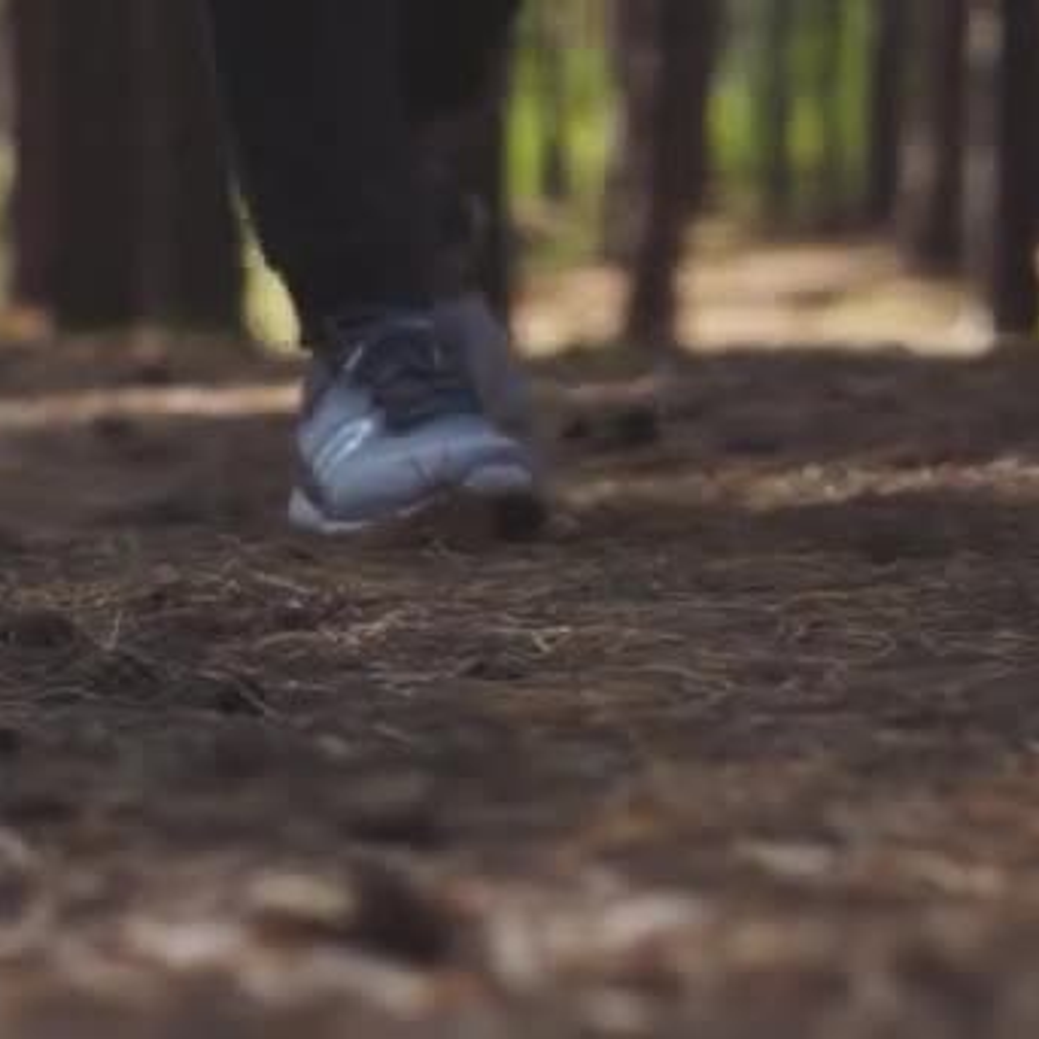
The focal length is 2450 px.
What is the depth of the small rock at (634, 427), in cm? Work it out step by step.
Opposite edges: (608, 427), (661, 427)
True size ≈ 8.9 cm
Size in pixels = 661 - 608 = 53 px
Depth = focal length × true size / size in pixels = 2450 × 8.9 / 53 = 411.4 cm
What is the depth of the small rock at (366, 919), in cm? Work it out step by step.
Opposite edges: (251, 886), (458, 925)
True size ≈ 10.3 cm
Size in pixels = √((458 - 251)² + (925 - 886)²) = 211 px
Depth = focal length × true size / size in pixels = 2450 × 10.3 / 211 = 119.6 cm
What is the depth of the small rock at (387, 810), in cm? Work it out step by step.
Opposite edges: (340, 819), (443, 814)
True size ≈ 6.0 cm
Size in pixels = √((443 - 340)² + (819 - 814)²) = 103 px
Depth = focal length × true size / size in pixels = 2450 × 6.0 / 103 = 142.7 cm
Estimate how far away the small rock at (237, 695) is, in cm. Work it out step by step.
Opposite edges: (206, 699), (266, 699)
True size ≈ 4.7 cm
Size in pixels = 266 - 206 = 60 px
Depth = focal length × true size / size in pixels = 2450 × 4.7 / 60 = 191.9 cm
